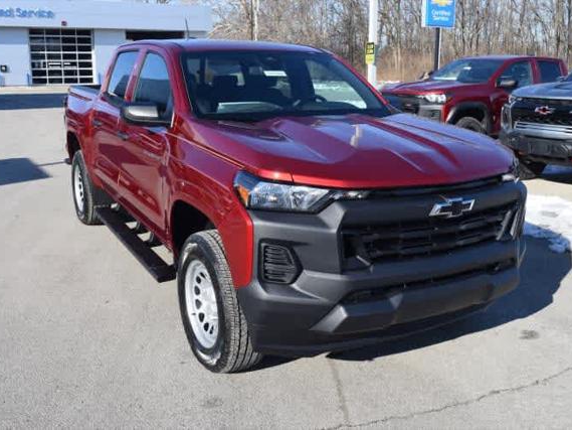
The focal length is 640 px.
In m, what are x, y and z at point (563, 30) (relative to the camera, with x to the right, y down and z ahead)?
(14.68, -9.73, 33.93)

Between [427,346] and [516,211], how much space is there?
3.35ft

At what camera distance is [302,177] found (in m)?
3.04

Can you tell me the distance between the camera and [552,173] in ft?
32.6

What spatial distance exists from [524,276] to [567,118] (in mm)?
3641

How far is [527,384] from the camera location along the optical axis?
3.63 m

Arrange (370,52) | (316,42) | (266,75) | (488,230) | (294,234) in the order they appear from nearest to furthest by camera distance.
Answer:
(294,234), (488,230), (266,75), (370,52), (316,42)

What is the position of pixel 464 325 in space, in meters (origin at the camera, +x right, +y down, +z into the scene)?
(1.21, 0.75, 4.35)

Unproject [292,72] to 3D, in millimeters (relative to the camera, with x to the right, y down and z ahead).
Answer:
(45, -1064, 4755)

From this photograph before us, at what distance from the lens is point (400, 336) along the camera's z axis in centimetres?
330

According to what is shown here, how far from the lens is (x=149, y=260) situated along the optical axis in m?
4.59

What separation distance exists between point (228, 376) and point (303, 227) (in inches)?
46.9

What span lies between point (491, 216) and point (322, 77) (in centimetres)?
199

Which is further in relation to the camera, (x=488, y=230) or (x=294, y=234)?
(x=488, y=230)

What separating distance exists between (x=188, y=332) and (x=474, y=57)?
32.7 ft

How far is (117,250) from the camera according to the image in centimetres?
610

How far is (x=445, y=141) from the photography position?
145 inches

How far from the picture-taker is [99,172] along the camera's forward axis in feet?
19.6

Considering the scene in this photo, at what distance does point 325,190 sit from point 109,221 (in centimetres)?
342

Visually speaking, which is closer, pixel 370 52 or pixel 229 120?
pixel 229 120

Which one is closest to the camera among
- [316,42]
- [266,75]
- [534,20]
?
[266,75]

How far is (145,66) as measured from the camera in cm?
501

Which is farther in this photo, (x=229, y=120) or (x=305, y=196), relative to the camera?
(x=229, y=120)
